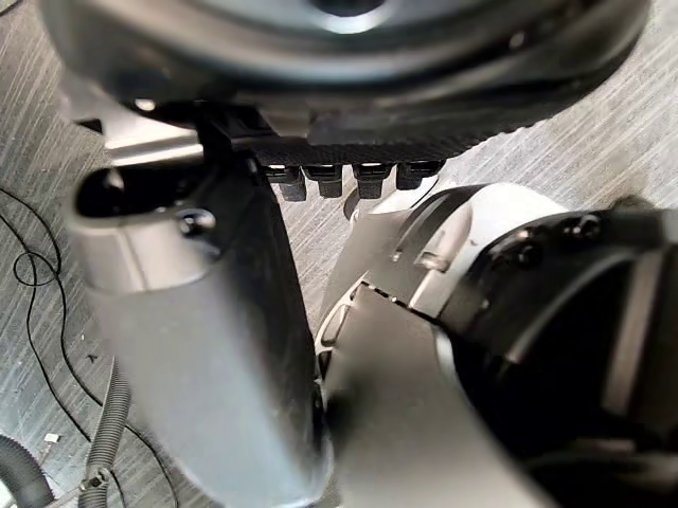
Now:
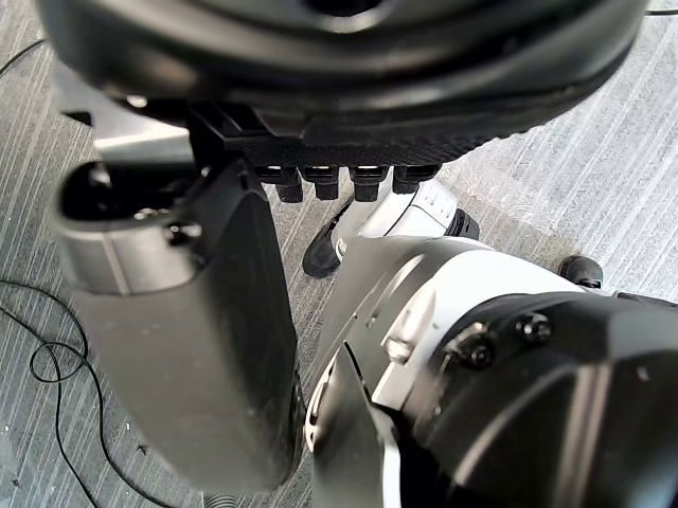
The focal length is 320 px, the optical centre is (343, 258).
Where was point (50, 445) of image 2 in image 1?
[22, 331]
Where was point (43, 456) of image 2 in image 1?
[16, 337]
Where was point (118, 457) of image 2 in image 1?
[71, 357]
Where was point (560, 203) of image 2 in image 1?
hidden
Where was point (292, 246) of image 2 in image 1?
hidden
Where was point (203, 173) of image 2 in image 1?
on the gripper
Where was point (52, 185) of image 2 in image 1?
[50, 120]
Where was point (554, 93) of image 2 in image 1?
on the gripper
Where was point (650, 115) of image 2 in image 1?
hidden
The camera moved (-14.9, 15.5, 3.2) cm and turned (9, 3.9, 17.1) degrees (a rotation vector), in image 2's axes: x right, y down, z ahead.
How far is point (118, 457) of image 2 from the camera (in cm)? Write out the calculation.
Match in image 1: (71, 357)
Lens distortion: small
Without the rotation = (71, 357) rotated by (-9, -3.9, -17.1) degrees = (61, 517)
Shift in y = 517 - 457 = 60 px
Pixels from centre = 517 - 258 = 259 px
Depth = (focal length * move down - pixels from centre * move ahead) / shift = (320 * 15.5 - 259 * 3.2) / 60 = (4960 - 828.8) / 60 = 4131.2 / 60 = 68.9 cm
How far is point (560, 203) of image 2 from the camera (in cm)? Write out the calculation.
Match in image 1: hidden, so can't triangulate
Depth by eye: about 57.5 cm
